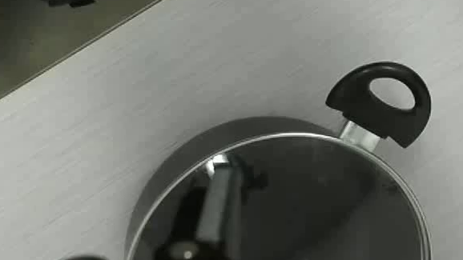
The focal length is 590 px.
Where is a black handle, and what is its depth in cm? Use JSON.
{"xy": [374, 120], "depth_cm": 44.4}
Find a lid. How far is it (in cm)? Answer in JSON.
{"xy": [362, 219], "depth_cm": 46.5}
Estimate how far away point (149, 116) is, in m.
0.523
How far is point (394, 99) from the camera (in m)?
0.563
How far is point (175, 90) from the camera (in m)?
0.523
